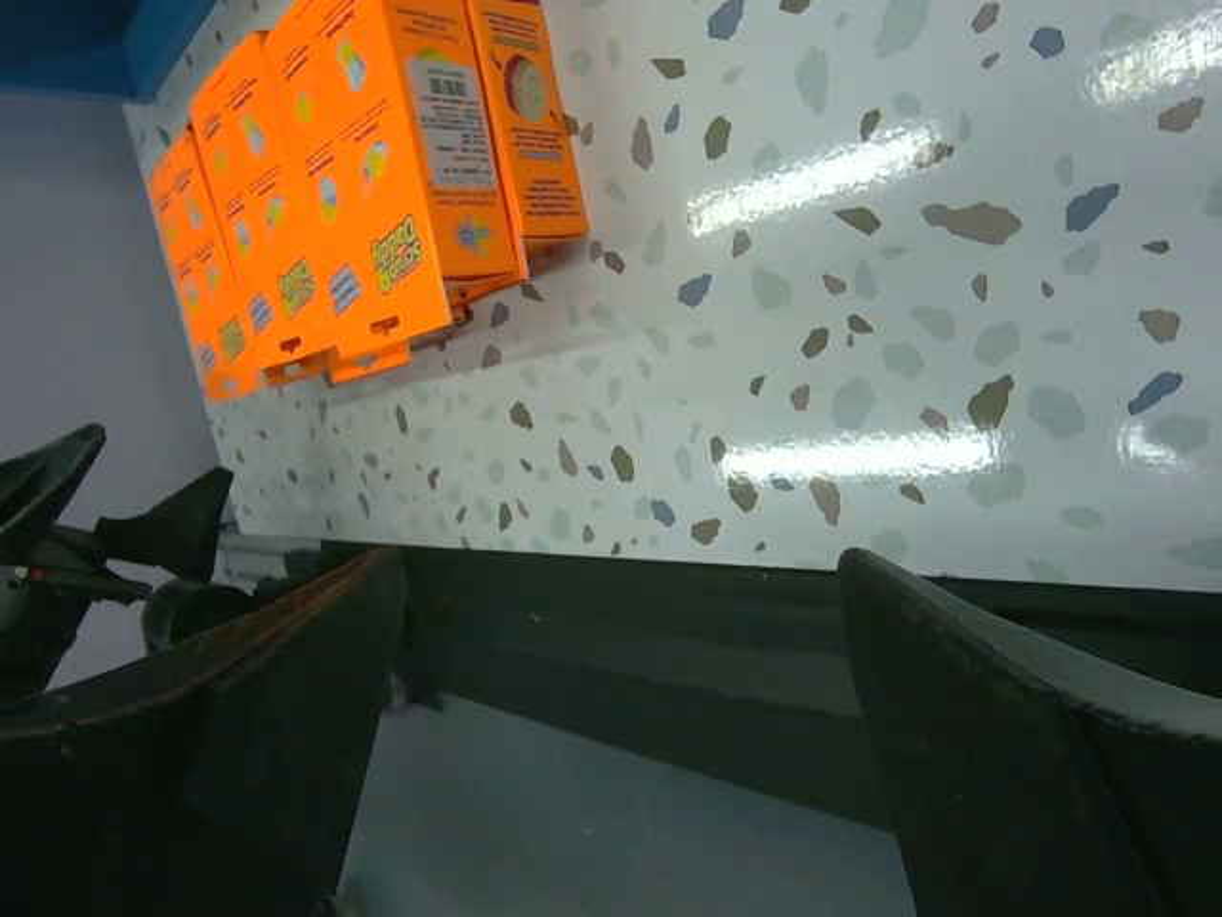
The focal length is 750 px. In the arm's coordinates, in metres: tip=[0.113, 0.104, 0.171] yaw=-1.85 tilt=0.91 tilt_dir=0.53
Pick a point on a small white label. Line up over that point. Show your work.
Small white label: pixel (447, 96)
Going straight down, the gripper lands at: (940, 419)
Offset right in the image ≈ -0.184 m
Offset up in the image ≈ 0.117 m
Image right, in the arm's axes = (cos(yaw), sin(yaw)) = (cos(-1.85), sin(-1.85)) = (-0.276, -0.961)
Image up, in the arm's axes = (-sin(yaw), cos(yaw)) = (0.961, -0.276)
Move = offset right × image right + offset up × image up = -0.184 × (-0.276, -0.961) + 0.117 × (0.961, -0.276) = (0.163, 0.145) m
New position = tip + move = (0.113, 0.104) + (0.163, 0.145) = (0.276, 0.249) m
Distance to move = √(0.163² + 0.145²) = 0.218 m
Lined up before moving (within 0.02 m)? 0.218 ≥ 0.02, so no
